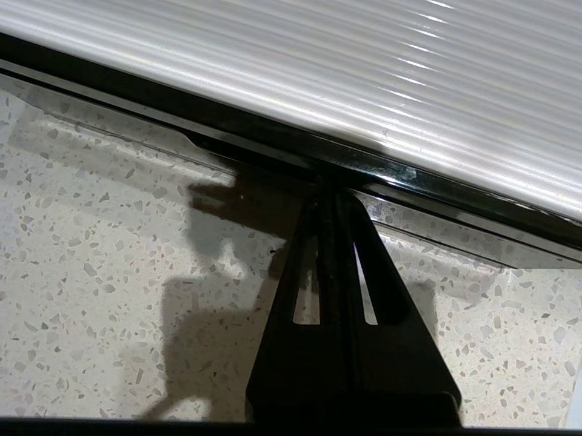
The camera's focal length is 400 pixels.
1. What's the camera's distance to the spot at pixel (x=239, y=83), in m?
Looks like 0.109m.
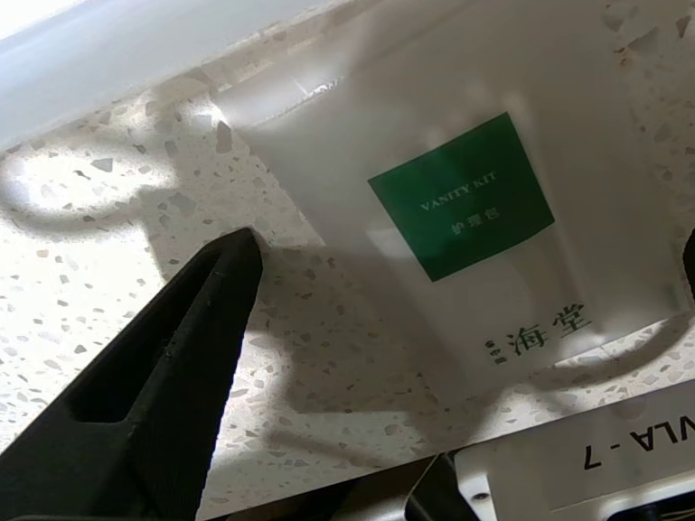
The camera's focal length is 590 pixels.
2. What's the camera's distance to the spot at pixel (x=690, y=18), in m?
Looks like 0.097m.
